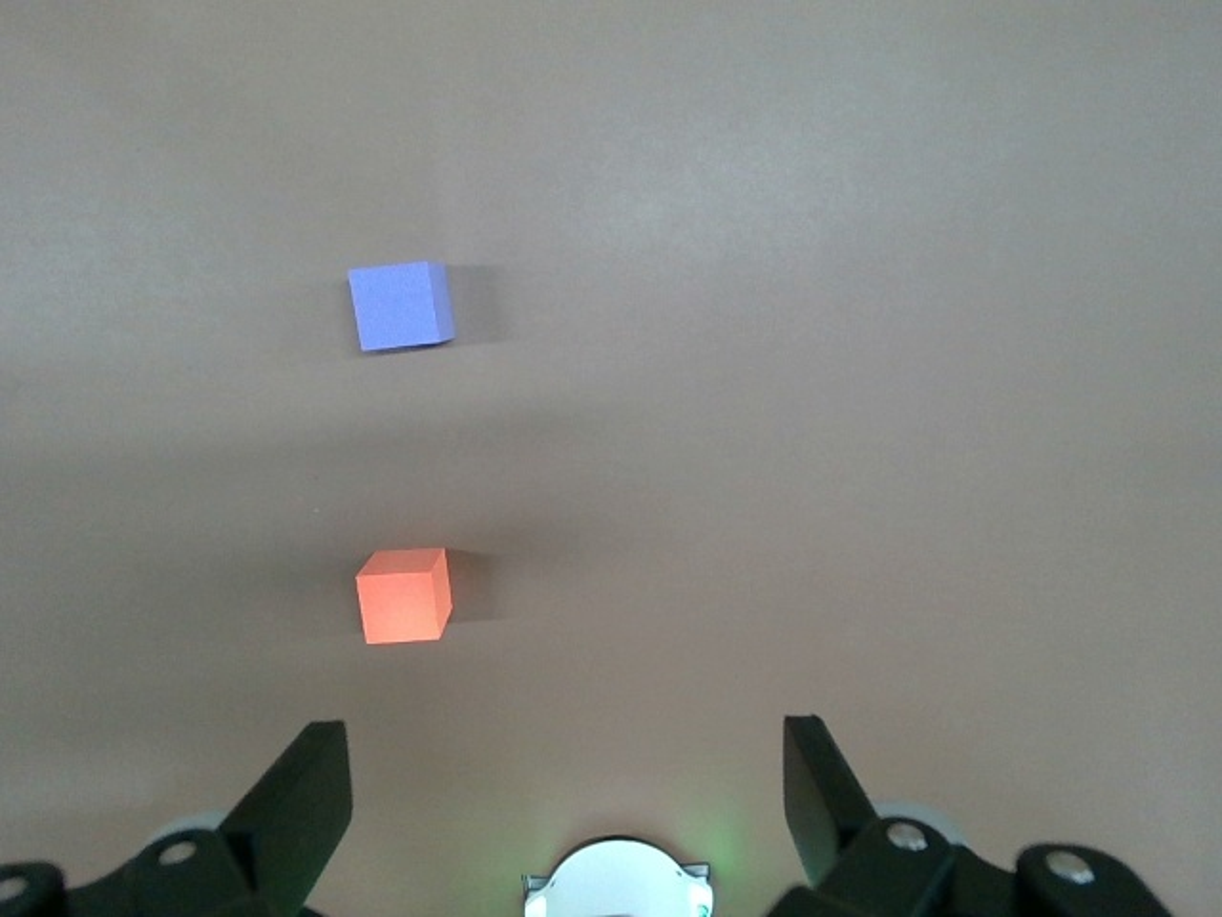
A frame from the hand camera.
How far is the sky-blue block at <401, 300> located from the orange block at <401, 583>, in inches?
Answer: Around 8.9 inches
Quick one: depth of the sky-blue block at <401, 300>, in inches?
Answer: Around 21.4 inches
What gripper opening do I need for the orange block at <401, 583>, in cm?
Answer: Around 7.3 centimeters
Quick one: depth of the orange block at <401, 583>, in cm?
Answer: Around 59.9 centimeters
